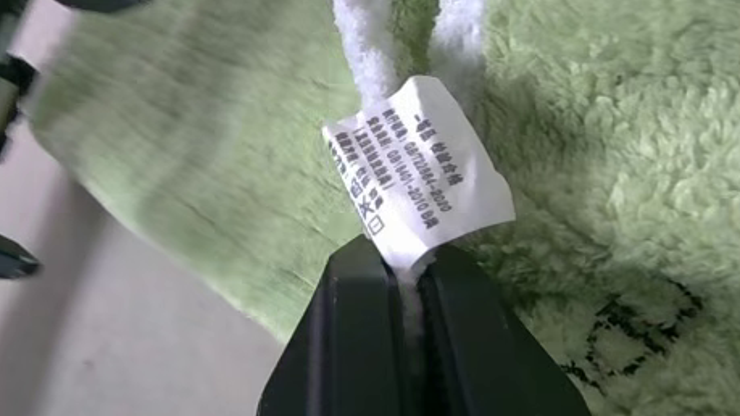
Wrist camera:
| the white loop tag aperture needed | 0.018m |
